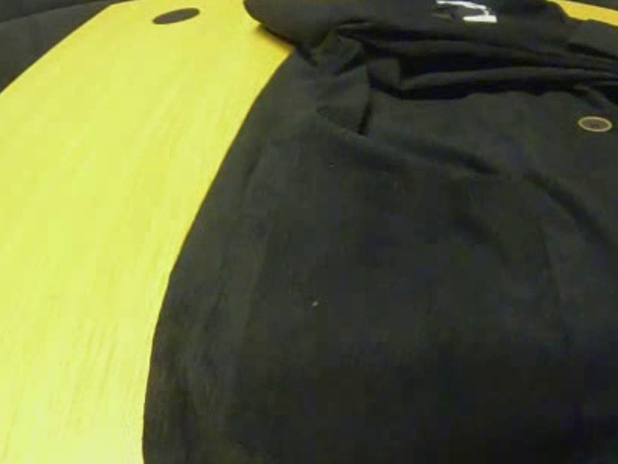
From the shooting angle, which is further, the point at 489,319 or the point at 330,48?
the point at 330,48

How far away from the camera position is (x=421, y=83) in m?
0.26

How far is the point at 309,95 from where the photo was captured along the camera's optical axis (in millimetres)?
263

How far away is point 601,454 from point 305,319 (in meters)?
0.11

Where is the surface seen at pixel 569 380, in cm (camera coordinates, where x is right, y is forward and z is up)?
(8.0, 12.6, -5.0)

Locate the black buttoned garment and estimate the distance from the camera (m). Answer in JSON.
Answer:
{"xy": [492, 296], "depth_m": 0.153}

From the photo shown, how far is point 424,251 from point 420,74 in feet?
0.49

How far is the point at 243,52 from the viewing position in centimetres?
35.0

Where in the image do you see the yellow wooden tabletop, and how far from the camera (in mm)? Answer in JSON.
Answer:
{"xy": [3, 283], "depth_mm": 190}

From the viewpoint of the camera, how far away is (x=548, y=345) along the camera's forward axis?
13.6 centimetres

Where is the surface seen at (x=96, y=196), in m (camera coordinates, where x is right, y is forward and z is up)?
(-0.108, 0.229, 0.023)

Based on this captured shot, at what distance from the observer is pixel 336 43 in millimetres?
274

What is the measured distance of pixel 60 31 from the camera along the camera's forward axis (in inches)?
25.78

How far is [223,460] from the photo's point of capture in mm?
126

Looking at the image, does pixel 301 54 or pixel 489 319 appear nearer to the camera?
pixel 489 319

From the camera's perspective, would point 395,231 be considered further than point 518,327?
Yes

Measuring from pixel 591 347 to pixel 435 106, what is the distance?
0.17 metres

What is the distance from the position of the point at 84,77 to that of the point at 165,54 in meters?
0.07

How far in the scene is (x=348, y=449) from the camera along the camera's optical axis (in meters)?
0.12
